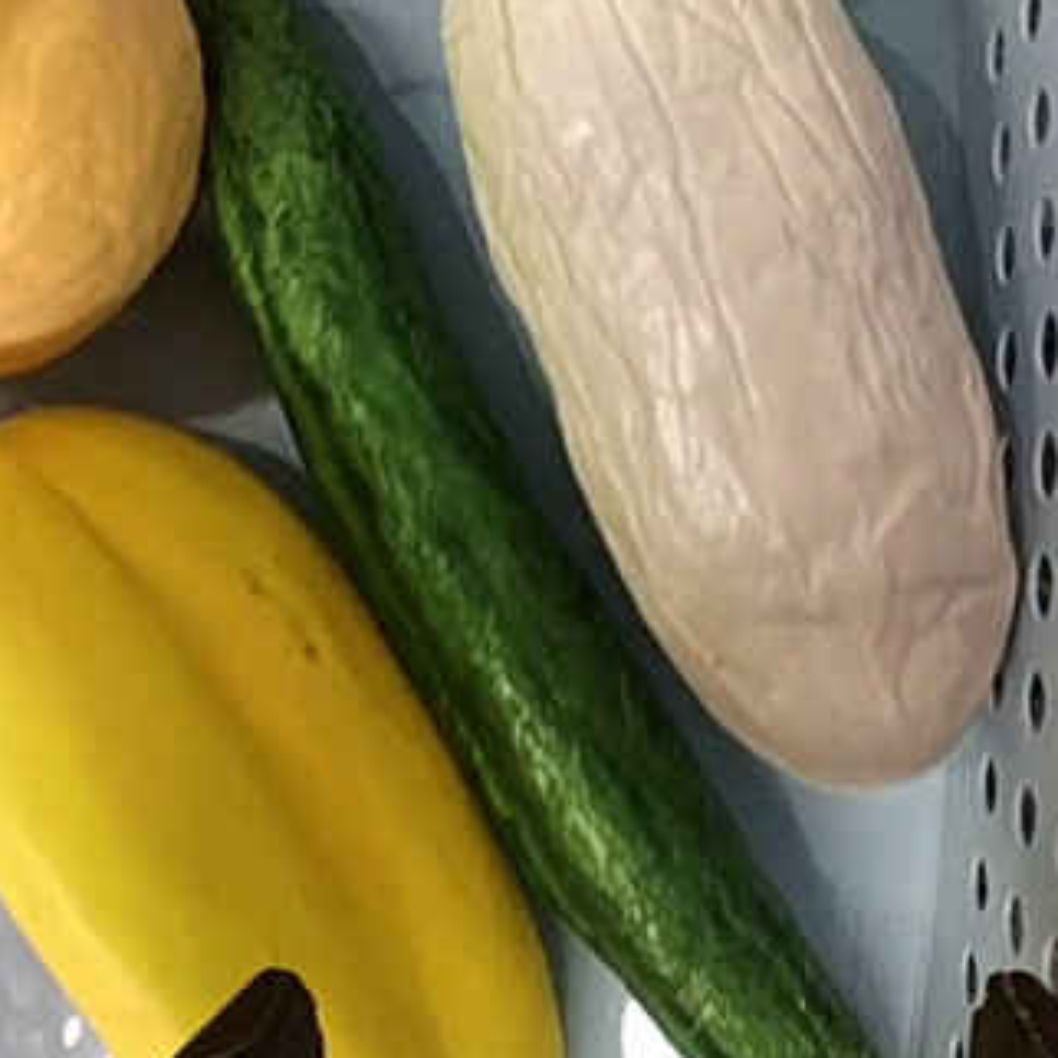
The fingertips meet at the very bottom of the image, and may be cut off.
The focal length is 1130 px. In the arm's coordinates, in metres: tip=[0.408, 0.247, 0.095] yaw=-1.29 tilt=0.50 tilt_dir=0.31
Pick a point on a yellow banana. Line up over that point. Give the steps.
Yellow banana: at (290, 642)
Spot straight below the gripper: (656, 872)
Offset right in the picture ≈ -0.046 m
Offset up in the picture ≈ 0.032 m
Picture right, in the arm's axes = (cos(yaw), sin(yaw)) = (cos(-1.29), sin(-1.29)) = (0.277, -0.961)
Picture up, in the arm's axes = (-sin(yaw), cos(yaw)) = (0.961, 0.277)
Move = offset right * picture right + offset up * picture up = -0.046 * (0.277, -0.961) + 0.032 * (0.961, 0.277) = (0.018, 0.053) m
Goal = tip + move = (0.408, 0.247) + (0.018, 0.053) = (0.426, 0.300) m
Distance to move = sqrt(0.018^2 + 0.053^2) = 0.056 m
Lined up before the move (within 0.02 m)? 0.056 >= 0.02, so no
